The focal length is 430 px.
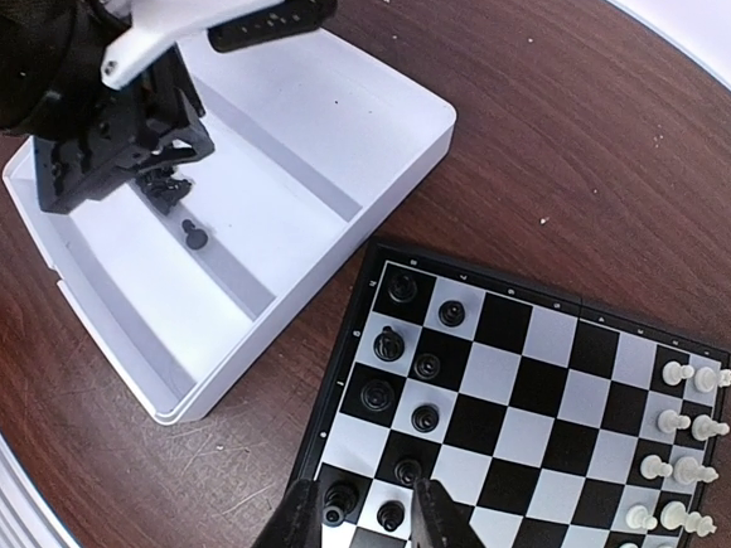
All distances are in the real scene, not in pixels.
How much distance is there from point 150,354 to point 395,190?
199 millimetres

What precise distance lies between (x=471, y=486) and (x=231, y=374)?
158 mm

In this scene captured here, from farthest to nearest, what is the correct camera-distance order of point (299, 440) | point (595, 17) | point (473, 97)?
1. point (595, 17)
2. point (473, 97)
3. point (299, 440)

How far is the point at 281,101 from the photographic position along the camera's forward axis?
314 millimetres

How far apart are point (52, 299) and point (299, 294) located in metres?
0.22

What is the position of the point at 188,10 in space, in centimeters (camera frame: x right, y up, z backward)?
(-6.1, 9.1, -12.0)

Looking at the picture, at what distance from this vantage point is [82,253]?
291mm

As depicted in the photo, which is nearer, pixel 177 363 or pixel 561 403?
pixel 561 403

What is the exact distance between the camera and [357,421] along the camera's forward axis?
23.8cm

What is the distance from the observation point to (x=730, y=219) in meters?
0.27

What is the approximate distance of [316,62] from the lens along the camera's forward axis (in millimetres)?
322

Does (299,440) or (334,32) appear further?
(334,32)

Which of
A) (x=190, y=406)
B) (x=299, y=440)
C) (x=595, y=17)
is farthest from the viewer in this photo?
(x=595, y=17)

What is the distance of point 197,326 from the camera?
0.27m

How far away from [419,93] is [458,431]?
215 mm

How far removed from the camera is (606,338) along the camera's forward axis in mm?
242

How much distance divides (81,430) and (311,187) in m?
0.25

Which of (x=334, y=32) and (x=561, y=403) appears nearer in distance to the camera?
(x=561, y=403)

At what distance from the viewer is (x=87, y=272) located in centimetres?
28.6

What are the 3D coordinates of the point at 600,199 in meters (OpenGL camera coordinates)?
(0.175, 0.055, -0.283)

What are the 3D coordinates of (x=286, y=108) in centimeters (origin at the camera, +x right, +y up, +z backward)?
(-6.1, 12.8, -31.1)

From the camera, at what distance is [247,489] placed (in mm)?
245

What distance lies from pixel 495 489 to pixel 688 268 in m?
0.22
